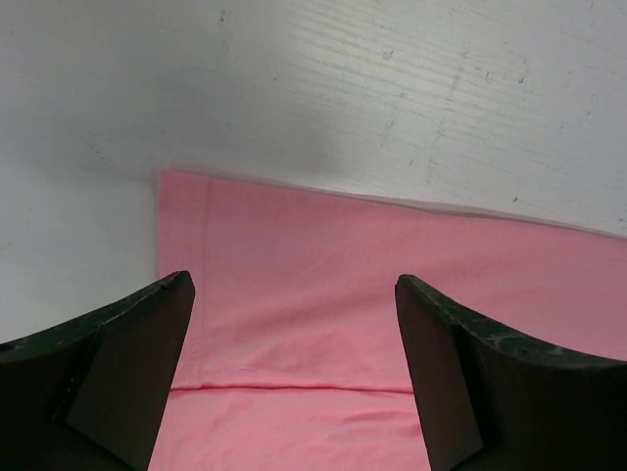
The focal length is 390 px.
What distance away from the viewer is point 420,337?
0.12 meters

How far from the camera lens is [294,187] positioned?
0.20 meters

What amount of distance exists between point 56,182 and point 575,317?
1.042 feet

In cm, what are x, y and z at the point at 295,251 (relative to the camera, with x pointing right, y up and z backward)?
(-0.6, -0.7, -21.3)

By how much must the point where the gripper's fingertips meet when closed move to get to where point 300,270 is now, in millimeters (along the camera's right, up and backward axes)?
(2, -1, -69)

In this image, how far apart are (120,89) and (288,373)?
0.19 metres

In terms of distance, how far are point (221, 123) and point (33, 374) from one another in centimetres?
13.9

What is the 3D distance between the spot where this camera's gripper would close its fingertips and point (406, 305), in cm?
4.3

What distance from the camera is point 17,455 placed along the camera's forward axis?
0.218 ft

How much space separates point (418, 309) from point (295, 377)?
0.16 meters

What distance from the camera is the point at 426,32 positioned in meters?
0.17

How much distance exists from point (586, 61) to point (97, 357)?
234mm

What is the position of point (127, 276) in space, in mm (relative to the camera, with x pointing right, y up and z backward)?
(-98, -20, -211)

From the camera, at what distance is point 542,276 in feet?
0.78

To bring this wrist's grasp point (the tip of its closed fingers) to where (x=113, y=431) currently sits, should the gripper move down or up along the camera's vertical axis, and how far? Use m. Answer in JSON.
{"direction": "down", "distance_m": 0.030}

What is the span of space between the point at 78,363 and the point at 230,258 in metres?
0.13

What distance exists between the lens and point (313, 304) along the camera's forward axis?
0.23 m

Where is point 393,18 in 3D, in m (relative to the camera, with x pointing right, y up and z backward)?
(0.038, 0.097, -0.167)

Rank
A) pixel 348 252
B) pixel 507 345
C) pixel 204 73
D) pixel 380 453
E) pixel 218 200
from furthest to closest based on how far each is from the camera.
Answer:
pixel 380 453 > pixel 348 252 > pixel 218 200 > pixel 204 73 > pixel 507 345

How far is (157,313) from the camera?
117 millimetres

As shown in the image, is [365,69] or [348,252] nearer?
[365,69]

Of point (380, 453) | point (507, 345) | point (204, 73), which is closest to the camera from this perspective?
point (507, 345)

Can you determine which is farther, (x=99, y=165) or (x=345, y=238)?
(x=345, y=238)

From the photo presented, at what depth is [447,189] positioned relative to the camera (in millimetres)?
205

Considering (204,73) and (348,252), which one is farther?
(348,252)

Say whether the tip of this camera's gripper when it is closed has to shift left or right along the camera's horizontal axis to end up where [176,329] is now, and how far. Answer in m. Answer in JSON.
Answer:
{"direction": "left", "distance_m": 0.040}

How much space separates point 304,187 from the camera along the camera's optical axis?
198mm
